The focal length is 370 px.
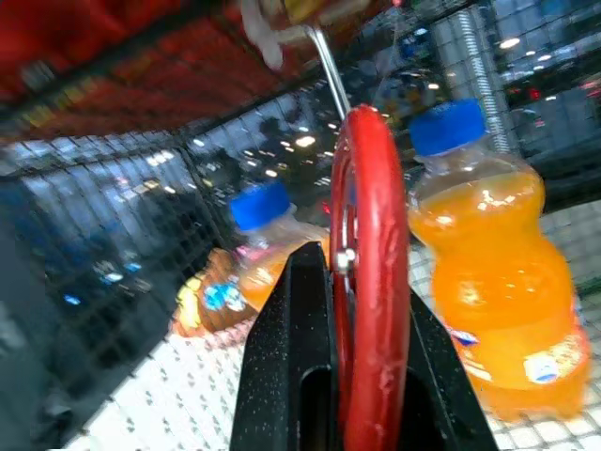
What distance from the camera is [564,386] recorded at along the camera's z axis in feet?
0.516

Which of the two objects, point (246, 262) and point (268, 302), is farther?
point (246, 262)

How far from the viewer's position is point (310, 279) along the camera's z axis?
7.5cm

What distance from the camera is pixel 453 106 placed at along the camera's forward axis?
15.6 cm

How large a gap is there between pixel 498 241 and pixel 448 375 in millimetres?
105

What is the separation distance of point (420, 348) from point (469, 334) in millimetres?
127

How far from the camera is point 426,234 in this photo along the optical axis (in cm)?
17.0

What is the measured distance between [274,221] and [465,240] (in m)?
0.086

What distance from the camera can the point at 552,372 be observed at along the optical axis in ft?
0.515

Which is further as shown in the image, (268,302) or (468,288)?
(468,288)

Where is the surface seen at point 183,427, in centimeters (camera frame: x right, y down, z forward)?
(-8.9, 15.4, 28.1)

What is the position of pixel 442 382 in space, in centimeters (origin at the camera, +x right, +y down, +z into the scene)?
(2.3, 2.6, 6.1)

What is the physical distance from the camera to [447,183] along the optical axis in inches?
6.25

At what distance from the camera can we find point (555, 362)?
0.155 meters

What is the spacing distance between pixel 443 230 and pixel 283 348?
11.9 cm

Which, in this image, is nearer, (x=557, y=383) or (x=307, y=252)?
(x=307, y=252)

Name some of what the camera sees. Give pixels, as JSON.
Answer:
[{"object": "red bottle opener", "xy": [371, 283]}]

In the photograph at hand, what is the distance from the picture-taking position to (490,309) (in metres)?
0.160
